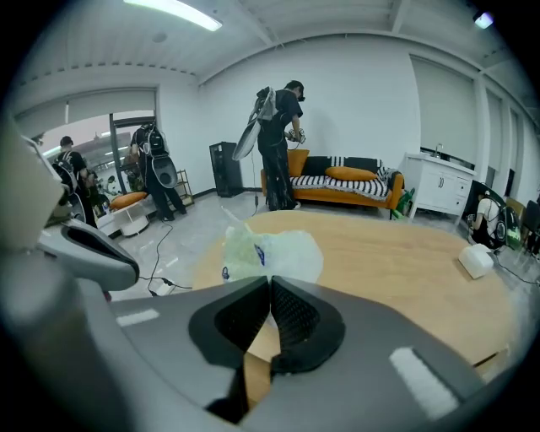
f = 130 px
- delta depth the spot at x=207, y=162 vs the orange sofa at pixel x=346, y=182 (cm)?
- 151 centimetres
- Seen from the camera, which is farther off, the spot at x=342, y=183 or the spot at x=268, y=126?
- the spot at x=342, y=183
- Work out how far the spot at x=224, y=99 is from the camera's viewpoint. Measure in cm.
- 194 centimetres
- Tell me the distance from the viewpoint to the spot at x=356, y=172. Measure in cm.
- 123 centimetres
